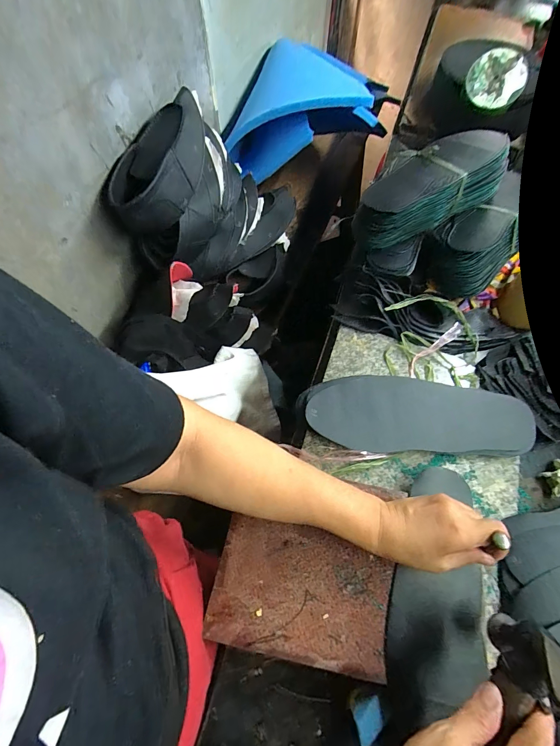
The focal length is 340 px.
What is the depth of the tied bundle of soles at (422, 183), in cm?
53.8
